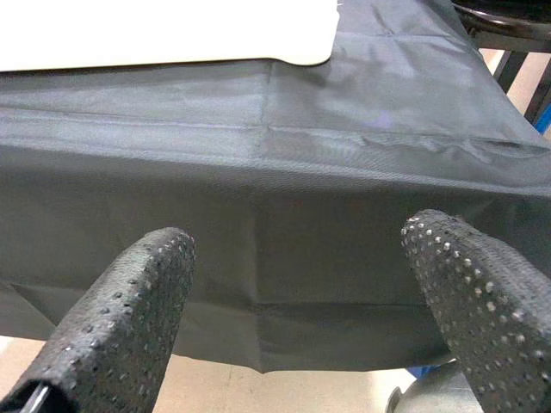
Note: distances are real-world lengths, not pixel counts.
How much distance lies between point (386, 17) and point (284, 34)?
0.153 m

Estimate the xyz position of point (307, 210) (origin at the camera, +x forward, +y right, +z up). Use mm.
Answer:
(219, 18, -3)

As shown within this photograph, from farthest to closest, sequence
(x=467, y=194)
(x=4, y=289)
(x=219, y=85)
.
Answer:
(x=4, y=289) → (x=219, y=85) → (x=467, y=194)

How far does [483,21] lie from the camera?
41.1cm

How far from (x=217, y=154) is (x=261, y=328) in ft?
0.638

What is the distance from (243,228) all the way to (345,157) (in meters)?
0.082

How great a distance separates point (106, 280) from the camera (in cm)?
6.9

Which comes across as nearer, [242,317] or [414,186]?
[414,186]

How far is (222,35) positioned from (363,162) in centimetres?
15.5

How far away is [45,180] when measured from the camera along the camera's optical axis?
0.219 meters

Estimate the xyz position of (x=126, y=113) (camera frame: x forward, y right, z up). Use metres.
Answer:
(0.238, -0.104, 0.063)

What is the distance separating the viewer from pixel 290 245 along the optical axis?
0.799 feet

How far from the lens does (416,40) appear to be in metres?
0.328

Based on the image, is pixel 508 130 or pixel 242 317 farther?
pixel 242 317

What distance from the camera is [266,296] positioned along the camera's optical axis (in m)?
0.292

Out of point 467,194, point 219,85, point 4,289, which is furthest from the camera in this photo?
point 4,289

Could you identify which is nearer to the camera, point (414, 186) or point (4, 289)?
point (414, 186)

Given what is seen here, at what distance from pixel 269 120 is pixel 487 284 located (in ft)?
0.629

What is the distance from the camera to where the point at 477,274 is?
70 millimetres

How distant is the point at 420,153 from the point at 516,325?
174mm

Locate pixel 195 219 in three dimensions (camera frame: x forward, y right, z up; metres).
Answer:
(0.233, -0.056, -0.009)

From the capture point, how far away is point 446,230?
0.276ft

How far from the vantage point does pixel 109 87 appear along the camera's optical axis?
0.256 meters
